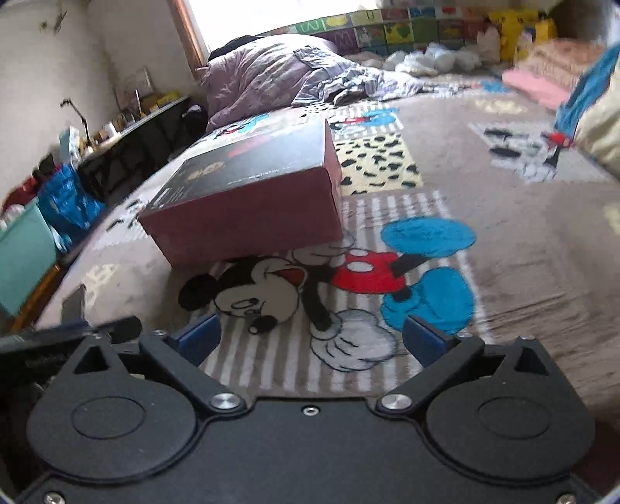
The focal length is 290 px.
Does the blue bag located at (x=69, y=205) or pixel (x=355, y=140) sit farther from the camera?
the blue bag located at (x=69, y=205)
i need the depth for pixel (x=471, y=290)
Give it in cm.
25.6 cm
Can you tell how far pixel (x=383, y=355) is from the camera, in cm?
23.8 cm
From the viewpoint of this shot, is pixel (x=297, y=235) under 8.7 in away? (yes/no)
no
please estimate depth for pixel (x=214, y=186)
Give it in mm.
349 mm
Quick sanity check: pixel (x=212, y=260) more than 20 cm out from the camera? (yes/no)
yes
